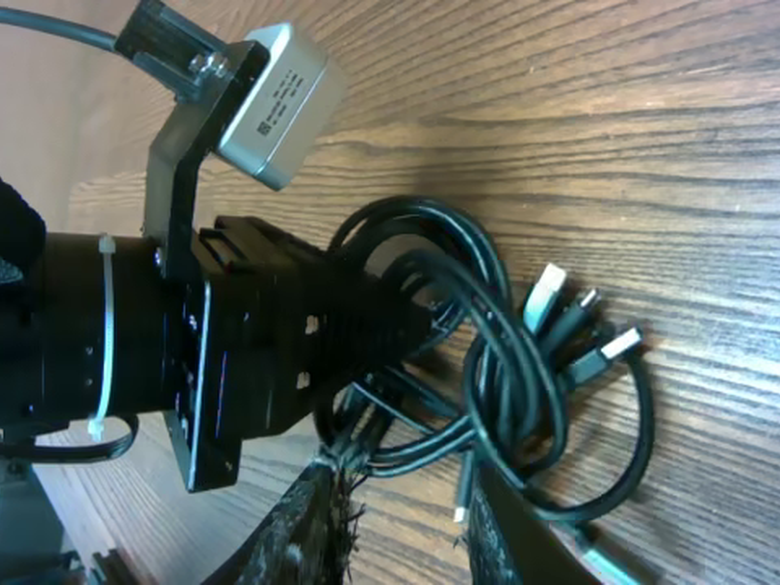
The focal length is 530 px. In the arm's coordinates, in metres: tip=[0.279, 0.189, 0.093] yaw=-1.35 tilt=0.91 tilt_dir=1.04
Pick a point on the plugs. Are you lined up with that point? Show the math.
Plugs: pixel (571, 320)
Spot straight below the gripper: (630, 434)
Offset right in the image ≈ -0.017 m
Offset up in the image ≈ 0.037 m
Image right, in the arm's axes = (cos(yaw), sin(yaw)) = (cos(-1.35), sin(-1.35)) = (0.219, -0.976)
Image up, in the arm's axes = (-sin(yaw), cos(yaw)) = (0.976, 0.219)
Move = offset right × image right + offset up × image up = -0.017 × (0.219, -0.976) + 0.037 × (0.976, 0.219) = (0.032, 0.025) m
New position = tip + move = (0.279, 0.189) + (0.032, 0.025) = (0.311, 0.214) m
Length of the move = √(0.032² + 0.025²) = 0.041 m
Lined up (within 0.02 m)? 0.041 ≥ 0.02, so no
